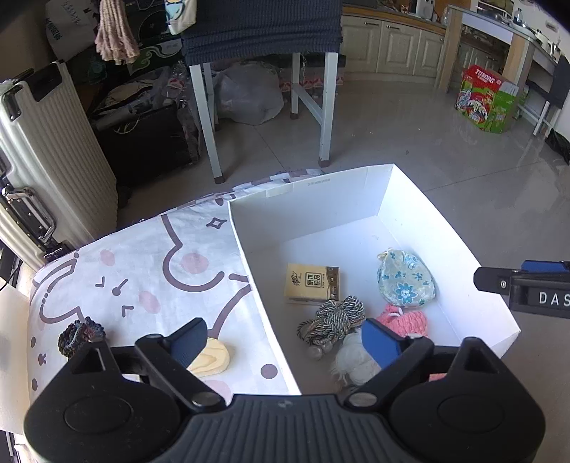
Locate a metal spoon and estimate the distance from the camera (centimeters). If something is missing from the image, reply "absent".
absent

Which is the more faraway one, the patterned cloth at (142,270) or point (394,108)? If something is missing from the image, reply "absent".
Point (394,108)

